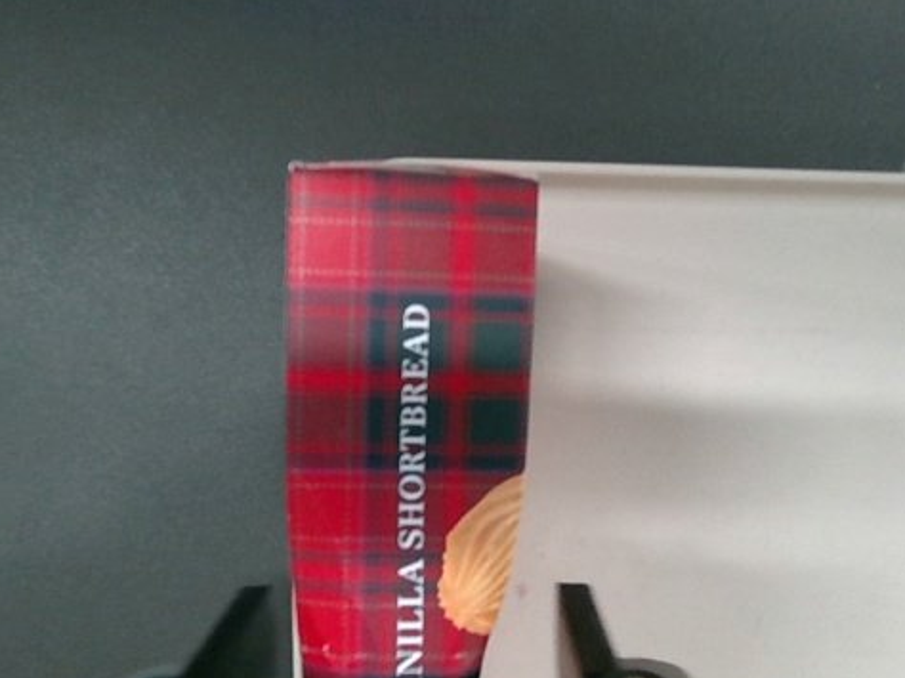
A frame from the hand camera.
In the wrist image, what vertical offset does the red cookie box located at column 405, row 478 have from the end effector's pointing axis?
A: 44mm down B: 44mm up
B
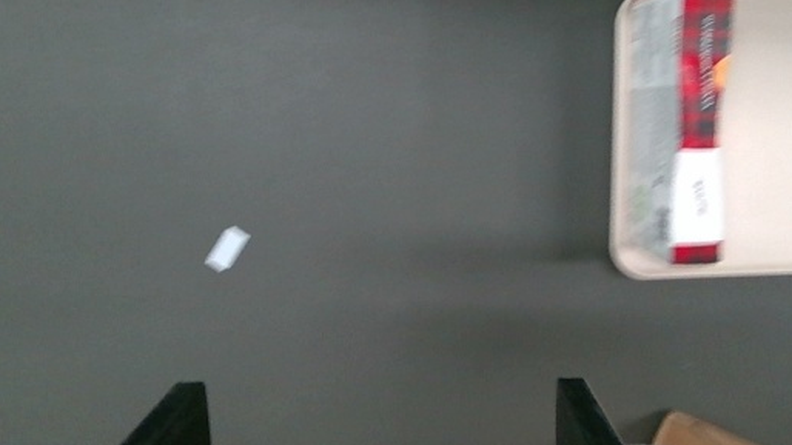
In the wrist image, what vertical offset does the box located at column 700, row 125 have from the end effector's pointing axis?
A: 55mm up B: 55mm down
A
